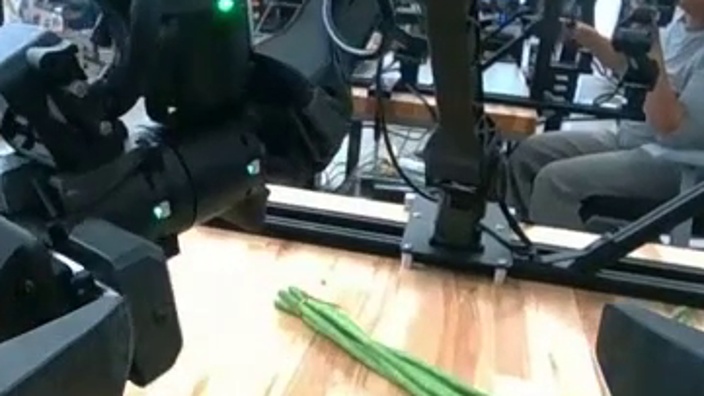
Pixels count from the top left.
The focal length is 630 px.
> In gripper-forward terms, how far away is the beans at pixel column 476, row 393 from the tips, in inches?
In the gripper's forward direction, the gap from the tips to the beans at pixel column 476, row 393 measures 12.8 in.
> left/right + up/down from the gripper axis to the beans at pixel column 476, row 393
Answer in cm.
The sideways and vertical offset from the gripper's axis to the beans at pixel column 476, row 393 is 11.0 cm right and 24.1 cm down.
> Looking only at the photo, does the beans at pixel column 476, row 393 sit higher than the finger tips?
No.
